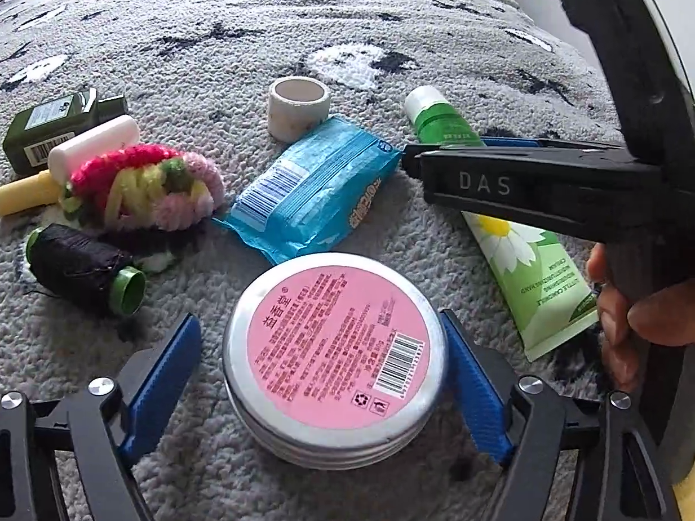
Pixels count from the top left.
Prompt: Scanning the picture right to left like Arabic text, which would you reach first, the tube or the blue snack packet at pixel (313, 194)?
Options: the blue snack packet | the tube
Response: the tube

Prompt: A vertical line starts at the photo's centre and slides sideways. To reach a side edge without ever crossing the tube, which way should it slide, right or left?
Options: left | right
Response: left

